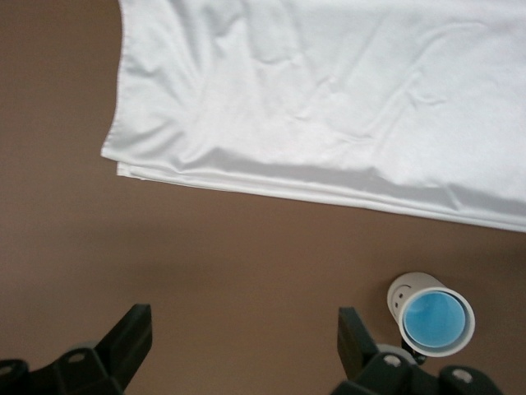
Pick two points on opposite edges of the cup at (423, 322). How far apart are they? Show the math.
True size: about 9.2 cm
Edges: (409, 345), (446, 287)
Size in the image = sqrt((446 - 409)^2 + (345 - 287)^2) = 69 px
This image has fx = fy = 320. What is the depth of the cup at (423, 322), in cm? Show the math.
Depth = focal length * true size / size in the image = 320 * 9.2 / 69 = 42.7 cm
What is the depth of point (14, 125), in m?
0.57
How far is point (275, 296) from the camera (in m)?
0.53
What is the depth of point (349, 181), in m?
0.49
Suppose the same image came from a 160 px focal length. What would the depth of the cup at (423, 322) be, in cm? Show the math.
Depth = focal length * true size / size in the image = 160 * 9.2 / 69 = 21.3 cm
